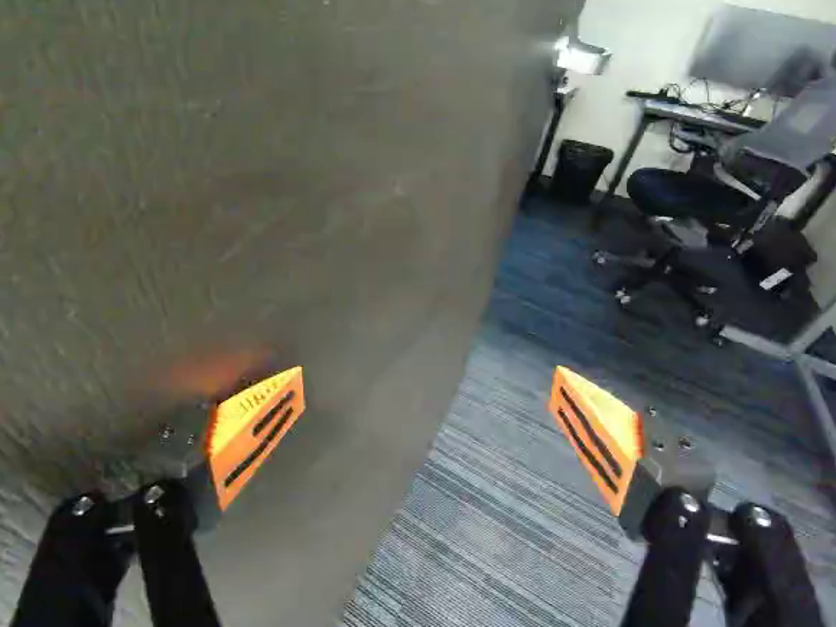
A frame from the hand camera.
- Assuming grippers parked at each side edge of the image and the closer one picks things up, will the left gripper pick up the screen at column 755, row 52?
- No.
- For a person standing where the camera is and facing the same way, which hand, right or left, is farther from the small black bin at column 578, row 171?
- Left.
- If we cropped this photo down to only its left half, would the wheeled chair at column 676, row 197 still be in it?
- No.
